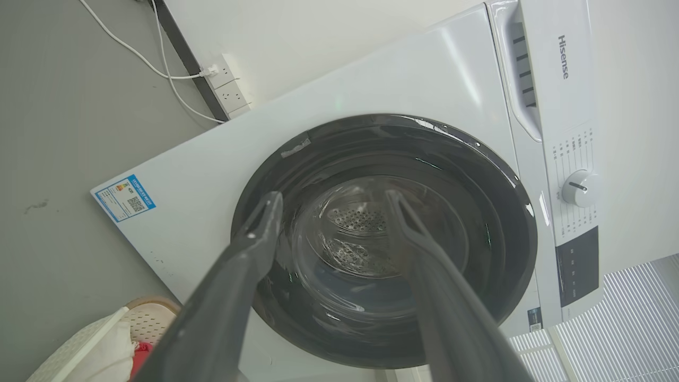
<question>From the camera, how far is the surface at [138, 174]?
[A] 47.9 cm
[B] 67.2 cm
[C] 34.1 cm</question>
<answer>[A]</answer>
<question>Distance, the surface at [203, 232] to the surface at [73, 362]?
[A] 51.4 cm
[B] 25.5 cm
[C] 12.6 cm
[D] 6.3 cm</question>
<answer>[B]</answer>
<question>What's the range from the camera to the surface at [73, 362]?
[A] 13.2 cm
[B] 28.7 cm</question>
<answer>[B]</answer>
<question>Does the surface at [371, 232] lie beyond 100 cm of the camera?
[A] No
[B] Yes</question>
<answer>[A]</answer>
